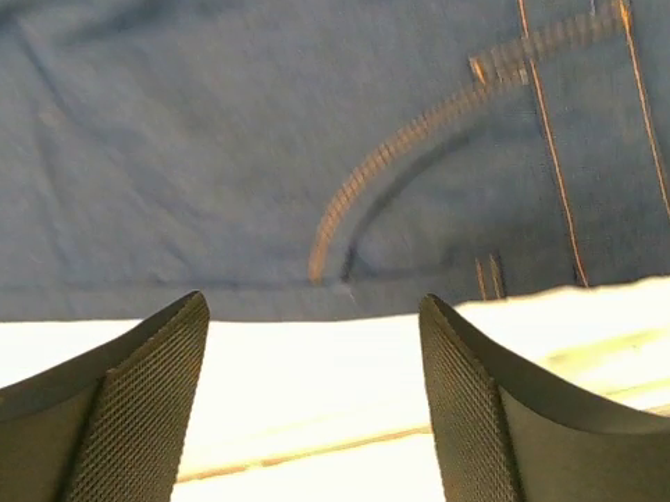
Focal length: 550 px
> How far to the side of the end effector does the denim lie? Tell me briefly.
Should be 0.014 metres to the left.
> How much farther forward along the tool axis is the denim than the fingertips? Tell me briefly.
Roughly 0.130 metres.
